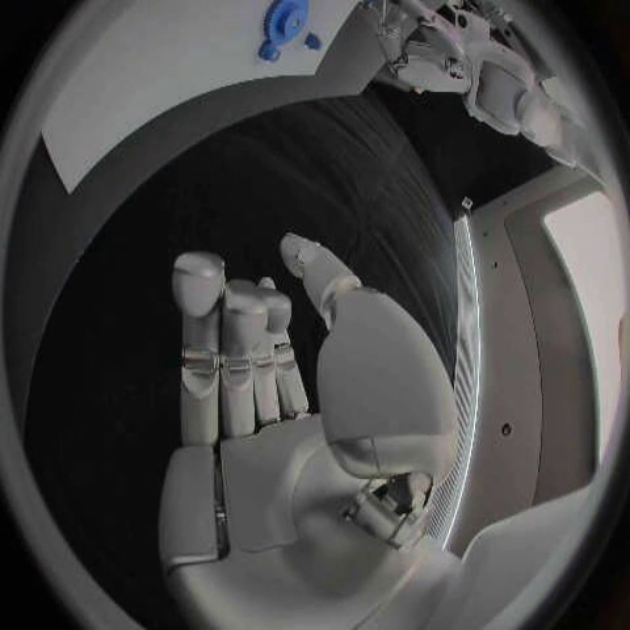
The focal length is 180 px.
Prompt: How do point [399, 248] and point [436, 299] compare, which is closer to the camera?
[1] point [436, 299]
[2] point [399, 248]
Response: [2]

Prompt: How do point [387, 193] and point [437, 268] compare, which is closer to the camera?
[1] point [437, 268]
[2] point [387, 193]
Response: [2]

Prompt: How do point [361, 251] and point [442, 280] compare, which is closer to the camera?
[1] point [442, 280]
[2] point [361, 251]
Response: [2]

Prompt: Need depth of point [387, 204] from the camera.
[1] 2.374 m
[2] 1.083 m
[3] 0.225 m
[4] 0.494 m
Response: [2]

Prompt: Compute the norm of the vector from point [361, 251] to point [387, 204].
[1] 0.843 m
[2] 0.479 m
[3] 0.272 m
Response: [2]

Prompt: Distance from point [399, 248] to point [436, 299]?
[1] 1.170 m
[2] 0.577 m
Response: [2]

